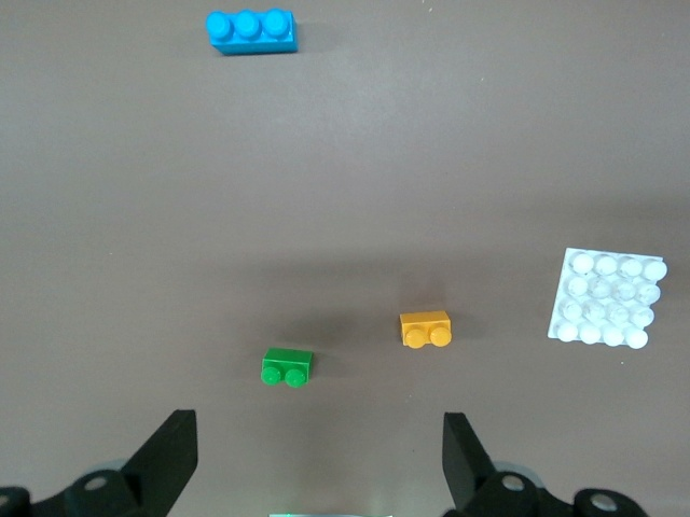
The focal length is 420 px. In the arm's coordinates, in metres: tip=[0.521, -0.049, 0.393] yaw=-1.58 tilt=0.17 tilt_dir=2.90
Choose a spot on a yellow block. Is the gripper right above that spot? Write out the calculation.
Yellow block: pixel (425, 329)
Going straight down, the gripper lands at: (352, 233)
Gap right in the picture ≈ 0.094 m
Gap up in the picture ≈ -0.117 m
Picture right, in the arm's axes = (cos(yaw), sin(yaw)) = (cos(-1.58), sin(-1.58)) = (-0.009, -1.000)
Picture up, in the arm's axes = (-sin(yaw), cos(yaw)) = (1.000, -0.009)
Move = gap right × picture right + gap up × picture up = 0.094 × (-0.009, -1.000) + (-0.117) × (1.000, -0.009) = (-0.118, -0.093) m
New position = tip + move = (0.521, -0.049) + (-0.118, -0.093) = (0.403, -0.142) m
Distance to move = √((-0.118)² + (-0.093)²) = 0.150 m
Lined up (within 0.02 m)? 0.150 ≥ 0.02, so no
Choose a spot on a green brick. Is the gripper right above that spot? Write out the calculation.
Green brick: pixel (287, 368)
Going straight down, the gripper lands at: (352, 233)
Gap right in the picture ≈ -0.086 m
Gap up in the picture ≈ -0.172 m
Picture right, in the arm's axes = (cos(yaw), sin(yaw)) = (cos(-1.58), sin(-1.58)) = (-0.009, -1.000)
Picture up, in the arm's axes = (-sin(yaw), cos(yaw)) = (1.000, -0.009)
Move = gap right × picture right + gap up × picture up = -0.086 × (-0.009, -1.000) + (-0.172) × (1.000, -0.009) = (-0.171, 0.088) m
New position = tip + move = (0.521, -0.049) + (-0.171, 0.088) = (0.350, 0.039) m
Distance to move = √((-0.171)² + 0.088²) = 0.192 m
Lined up (within 0.02 m)? 0.192 ≥ 0.02, so no
